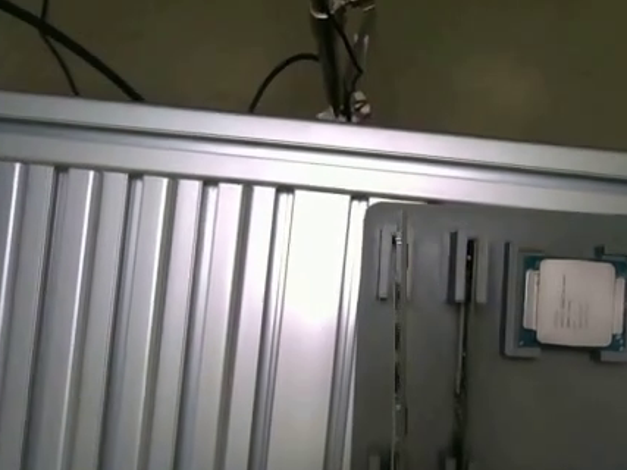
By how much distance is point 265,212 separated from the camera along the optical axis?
312 millimetres

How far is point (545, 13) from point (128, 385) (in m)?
1.177

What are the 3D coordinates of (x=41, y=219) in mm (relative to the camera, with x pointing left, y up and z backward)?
(144, 8, -319)

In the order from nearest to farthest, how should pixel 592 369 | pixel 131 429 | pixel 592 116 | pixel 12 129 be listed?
pixel 592 369 < pixel 131 429 < pixel 12 129 < pixel 592 116

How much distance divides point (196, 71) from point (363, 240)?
993mm

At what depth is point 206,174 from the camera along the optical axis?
0.314m

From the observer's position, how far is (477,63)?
3.864 feet

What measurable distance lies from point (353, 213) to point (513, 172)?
88mm

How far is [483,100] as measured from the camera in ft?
3.821

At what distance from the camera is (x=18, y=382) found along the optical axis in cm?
30.9

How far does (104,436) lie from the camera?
0.306 m

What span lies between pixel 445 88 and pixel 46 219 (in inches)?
38.95

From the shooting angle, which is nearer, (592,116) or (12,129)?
(12,129)

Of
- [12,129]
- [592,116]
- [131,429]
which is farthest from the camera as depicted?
[592,116]

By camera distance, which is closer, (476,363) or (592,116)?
(476,363)

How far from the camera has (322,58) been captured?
59.3 cm

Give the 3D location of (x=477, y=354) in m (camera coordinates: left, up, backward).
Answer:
(-0.084, -0.061, -0.284)

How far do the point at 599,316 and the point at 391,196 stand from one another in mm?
121

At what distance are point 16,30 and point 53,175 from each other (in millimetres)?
1104

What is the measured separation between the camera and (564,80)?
45.72 inches

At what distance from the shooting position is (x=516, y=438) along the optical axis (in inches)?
10.92

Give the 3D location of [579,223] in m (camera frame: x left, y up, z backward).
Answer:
(-0.136, 0.006, -0.289)

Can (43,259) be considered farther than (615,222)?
Yes
